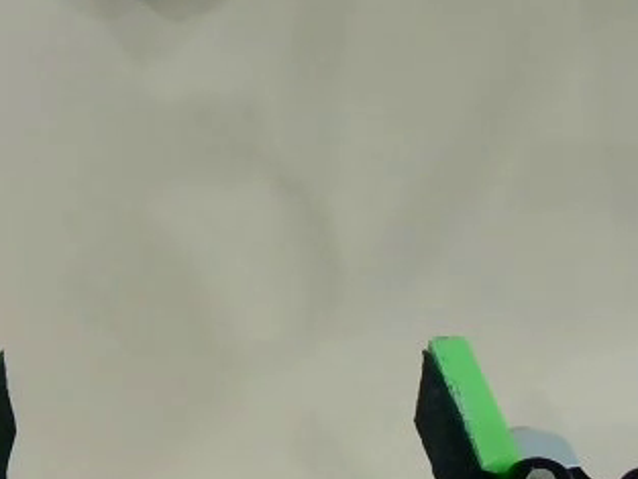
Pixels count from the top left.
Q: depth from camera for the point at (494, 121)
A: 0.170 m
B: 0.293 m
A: B
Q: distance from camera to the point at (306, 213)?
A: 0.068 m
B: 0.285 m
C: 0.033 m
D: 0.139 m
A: B
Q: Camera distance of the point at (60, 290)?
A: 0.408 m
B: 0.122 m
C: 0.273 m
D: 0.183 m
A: C
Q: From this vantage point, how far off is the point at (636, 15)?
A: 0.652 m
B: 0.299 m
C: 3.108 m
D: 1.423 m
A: B
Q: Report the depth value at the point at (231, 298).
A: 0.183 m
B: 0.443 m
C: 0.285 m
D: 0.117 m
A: C
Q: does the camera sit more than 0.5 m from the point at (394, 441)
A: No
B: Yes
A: A
